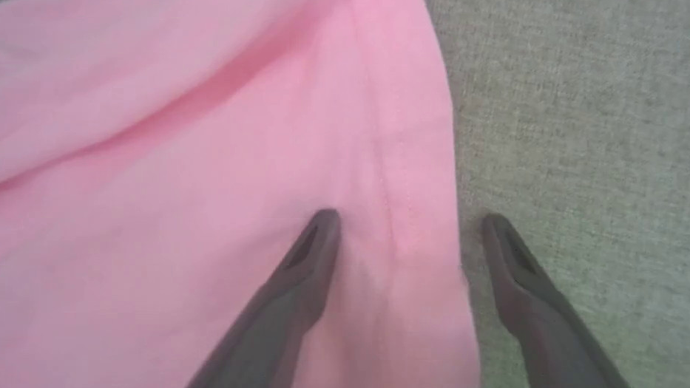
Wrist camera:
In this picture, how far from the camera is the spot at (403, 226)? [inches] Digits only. 4.1
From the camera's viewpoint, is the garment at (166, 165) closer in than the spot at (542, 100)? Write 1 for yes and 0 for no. 0
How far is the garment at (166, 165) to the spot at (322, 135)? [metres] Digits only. 0.052
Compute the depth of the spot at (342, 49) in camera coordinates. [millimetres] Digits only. 115
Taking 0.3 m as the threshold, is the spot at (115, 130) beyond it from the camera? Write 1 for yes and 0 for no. 0
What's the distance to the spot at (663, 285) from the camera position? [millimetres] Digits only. 78
